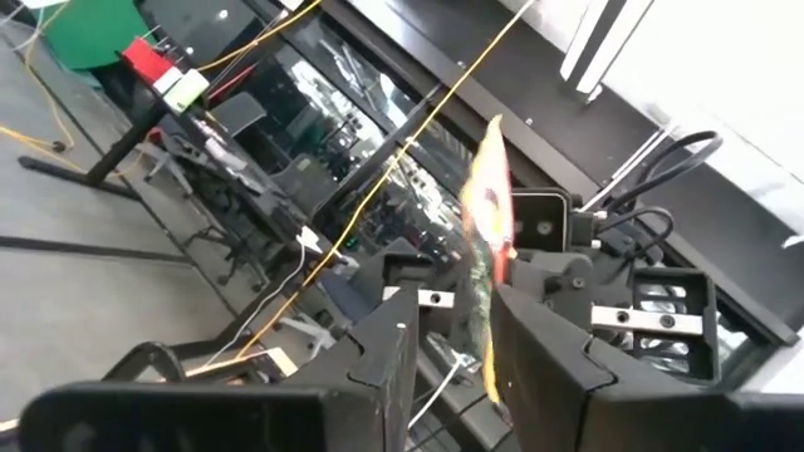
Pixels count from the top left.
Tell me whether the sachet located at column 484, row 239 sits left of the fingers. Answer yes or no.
no
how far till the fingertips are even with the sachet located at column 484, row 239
The forward offset of the sachet located at column 484, row 239 from the gripper's fingertips along the tool axis is 1.7 cm.
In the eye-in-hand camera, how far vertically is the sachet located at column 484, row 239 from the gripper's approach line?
In the wrist camera image, the vertical offset of the sachet located at column 484, row 239 from the gripper's pointing line is 1.1 cm up.
